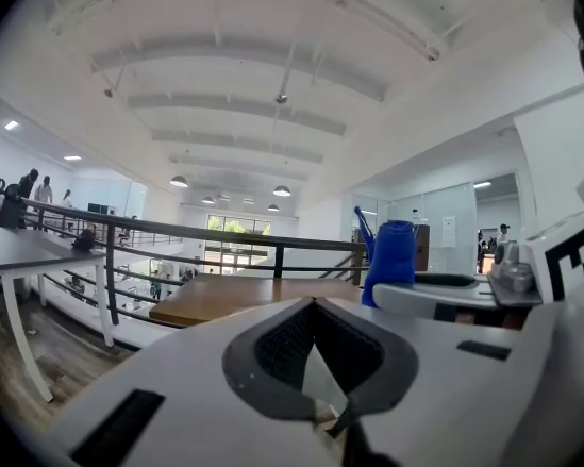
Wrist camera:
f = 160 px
Comparing the point at <402, 198> and the point at <243, 203>, the smaller distance from the camera belongs to the point at <402, 198>.
Comparing the point at <213, 289> and the point at <456, 215>, the smaller distance from the camera belongs to the point at <213, 289>.
Comparing the point at <268, 198> and the point at <328, 170>, the smaller distance from the camera belongs to the point at <328, 170>.
From where the picture was taken, the point at <418, 113> is about 4.6 ft away.
The vector from the point at <418, 113> to the point at <268, 198> has a length of 19.4 ft.
The straight-line distance between the point at <328, 170> and the point at <402, 198> is 7.7 ft.
